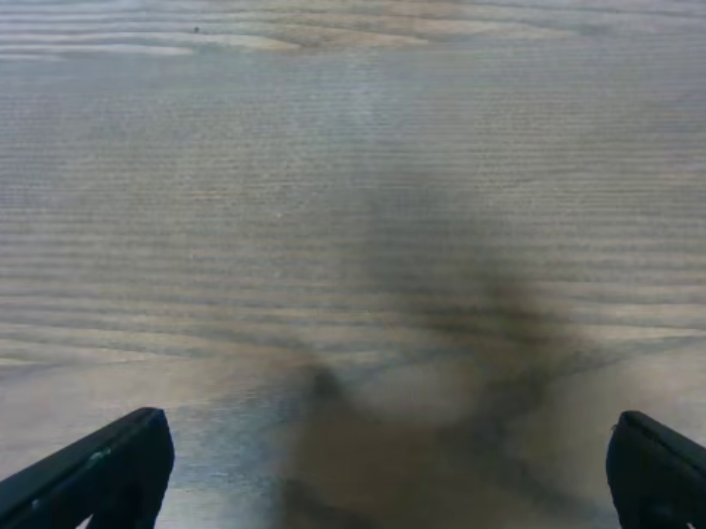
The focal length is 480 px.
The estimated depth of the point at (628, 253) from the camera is 7.7 inches.
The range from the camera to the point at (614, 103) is 9.2 inches.
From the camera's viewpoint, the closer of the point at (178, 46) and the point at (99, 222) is the point at (99, 222).
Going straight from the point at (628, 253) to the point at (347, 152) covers 5.3 inches.
